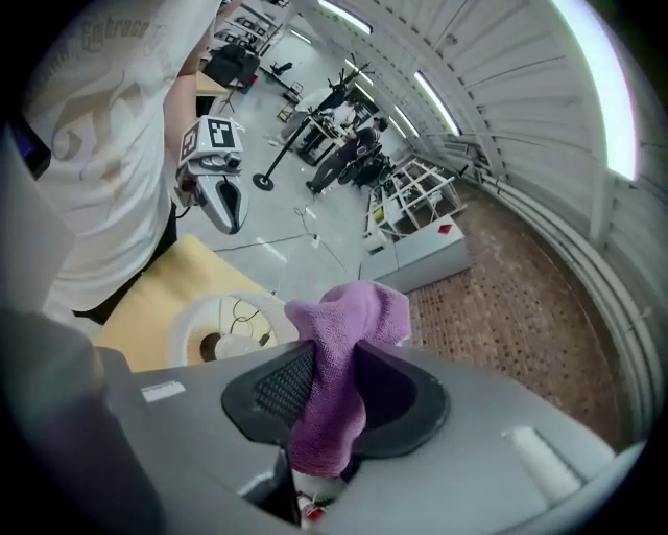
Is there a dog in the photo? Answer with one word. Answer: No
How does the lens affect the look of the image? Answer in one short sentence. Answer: The wide fisheye lens makes the scene look curved, with dark corners.
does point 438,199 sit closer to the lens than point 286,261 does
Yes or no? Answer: no
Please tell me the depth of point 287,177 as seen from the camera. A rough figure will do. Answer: Estimated at 2.2 m.
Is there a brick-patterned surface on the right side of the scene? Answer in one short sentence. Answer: Yes, a brown brick-patterned surface is on the right.
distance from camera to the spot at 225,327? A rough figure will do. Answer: Depth: 0.4 m.
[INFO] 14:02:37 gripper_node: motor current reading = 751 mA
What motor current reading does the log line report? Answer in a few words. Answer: 751 mA
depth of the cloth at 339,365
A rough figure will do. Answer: Around 0.1 m.
